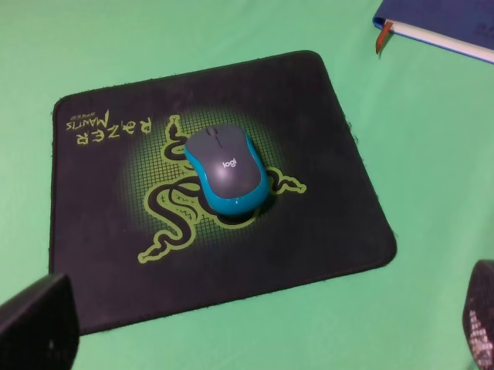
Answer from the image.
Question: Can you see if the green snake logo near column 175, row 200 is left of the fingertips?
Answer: Yes

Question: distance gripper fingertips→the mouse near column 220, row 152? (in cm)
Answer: 25.7 cm

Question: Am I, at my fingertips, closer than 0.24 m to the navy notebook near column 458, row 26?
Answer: No

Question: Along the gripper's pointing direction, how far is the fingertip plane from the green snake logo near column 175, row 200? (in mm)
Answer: 254 mm

